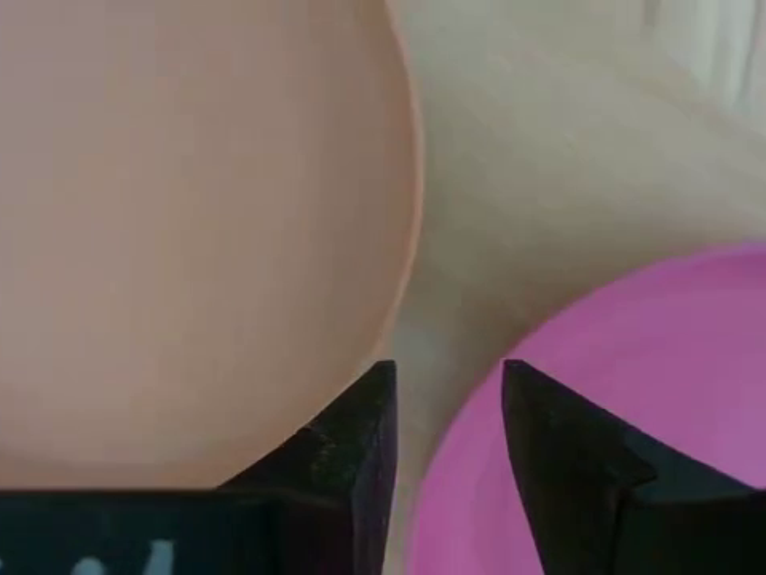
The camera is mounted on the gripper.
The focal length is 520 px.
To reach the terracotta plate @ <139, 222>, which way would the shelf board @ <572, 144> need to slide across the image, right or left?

Left

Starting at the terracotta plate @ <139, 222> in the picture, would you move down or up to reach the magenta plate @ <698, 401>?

Down

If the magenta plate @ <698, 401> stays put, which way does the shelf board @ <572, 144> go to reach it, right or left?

Right

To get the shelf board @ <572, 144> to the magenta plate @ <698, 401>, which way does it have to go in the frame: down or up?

Down

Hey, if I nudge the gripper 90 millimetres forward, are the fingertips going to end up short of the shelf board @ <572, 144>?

Nope

